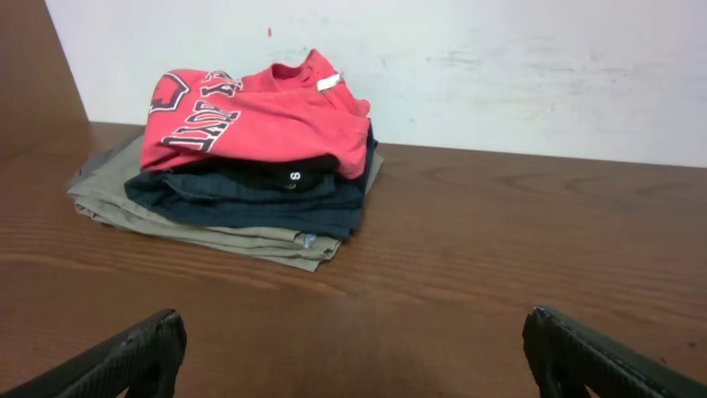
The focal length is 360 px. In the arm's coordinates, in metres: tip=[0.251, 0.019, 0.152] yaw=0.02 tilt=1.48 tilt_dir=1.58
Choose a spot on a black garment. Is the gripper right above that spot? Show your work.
Black garment: pixel (202, 198)
Spot straight below the gripper: below the image
Offset right in the image ≈ -0.141 m
Offset up in the image ≈ 0.234 m
Image right, in the arm's axes = (cos(yaw), sin(yaw)) = (cos(0.02), sin(0.02)) = (1.000, 0.020)
Image up, in the arm's axes = (-sin(yaw), cos(yaw)) = (-0.020, 1.000)
Move = offset right · image right + offset up · image up = -0.141 · (1.000, 0.020) + 0.234 · (-0.020, 1.000) = (-0.146, 0.231) m
Target = tip + move = (0.251, 0.019) + (-0.146, 0.231) = (0.105, 0.250) m
Distance to move = √((-0.146)² + 0.231²) = 0.273 m
Lined up (within 0.02 m)? 0.273 ≥ 0.02, so no
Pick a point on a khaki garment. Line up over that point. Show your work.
Khaki garment: pixel (102, 202)
Spot straight below the gripper: below the image
Offset right in the image ≈ -0.259 m
Offset up in the image ≈ 0.254 m
Image right, in the arm's axes = (cos(yaw), sin(yaw)) = (cos(0.02), sin(0.02)) = (1.000, 0.020)
Image up, in the arm's axes = (-sin(yaw), cos(yaw)) = (-0.020, 1.000)
Move = offset right · image right + offset up · image up = -0.259 · (1.000, 0.020) + 0.254 · (-0.020, 1.000) = (-0.264, 0.249) m
Target = tip + move = (0.251, 0.019) + (-0.264, 0.249) = (-0.013, 0.268) m
Distance to move = √((-0.264)² + 0.249²) = 0.363 m
Lined up to begin with (within 0.02 m)? 0.363 ≥ 0.02, so no
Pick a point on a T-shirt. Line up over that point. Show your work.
T-shirt: pixel (263, 117)
Spot straight below the gripper: below the image
Offset right in the image ≈ -0.089 m
Offset up in the image ≈ 0.285 m
Image right, in the arm's axes = (cos(yaw), sin(yaw)) = (cos(0.02), sin(0.02)) = (1.000, 0.020)
Image up, in the arm's axes = (-sin(yaw), cos(yaw)) = (-0.020, 1.000)
Move = offset right · image right + offset up · image up = -0.089 · (1.000, 0.020) + 0.285 · (-0.020, 1.000) = (-0.095, 0.283) m
Target = tip + move = (0.251, 0.019) + (-0.095, 0.283) = (0.156, 0.302) m
Distance to move = √((-0.095)² + 0.283²) = 0.299 m
Lined up to begin with (within 0.02 m)? 0.299 ≥ 0.02, so no
